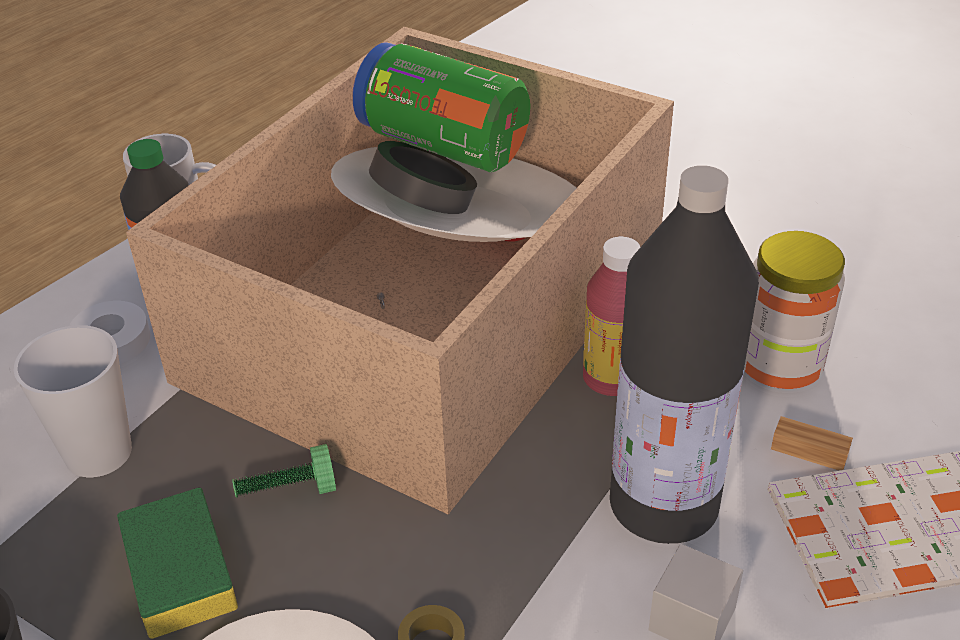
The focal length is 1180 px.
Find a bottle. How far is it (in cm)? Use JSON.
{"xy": [681, 365], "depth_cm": 79.0}
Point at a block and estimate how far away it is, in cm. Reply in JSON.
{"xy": [811, 443], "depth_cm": 96.5}
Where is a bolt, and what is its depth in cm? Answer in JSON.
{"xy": [293, 475], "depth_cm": 94.5}
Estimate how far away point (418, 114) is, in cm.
106.8
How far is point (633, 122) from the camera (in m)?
1.105
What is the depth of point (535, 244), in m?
0.926
